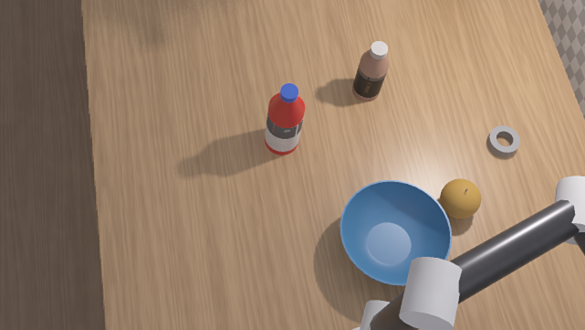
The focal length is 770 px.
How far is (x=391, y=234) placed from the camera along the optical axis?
1.352 metres

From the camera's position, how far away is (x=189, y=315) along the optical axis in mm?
1260

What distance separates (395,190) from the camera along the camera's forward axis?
4.424ft

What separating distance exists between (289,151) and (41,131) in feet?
3.098

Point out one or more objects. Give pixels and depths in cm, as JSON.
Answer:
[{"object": "bottle", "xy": [284, 121], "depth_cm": 129.7}]

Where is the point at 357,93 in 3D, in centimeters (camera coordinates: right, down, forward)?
(12.2, -13.4, 146.2)

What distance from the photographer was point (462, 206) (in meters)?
1.331

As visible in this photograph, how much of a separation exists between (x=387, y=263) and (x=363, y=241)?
55 millimetres

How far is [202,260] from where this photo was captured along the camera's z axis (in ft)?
4.277

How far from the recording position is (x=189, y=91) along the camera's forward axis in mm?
1448

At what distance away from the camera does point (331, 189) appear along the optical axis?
1.384 metres

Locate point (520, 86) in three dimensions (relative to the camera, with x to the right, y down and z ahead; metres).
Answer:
(0.443, -0.152, 1.519)

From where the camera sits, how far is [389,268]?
1.323 metres
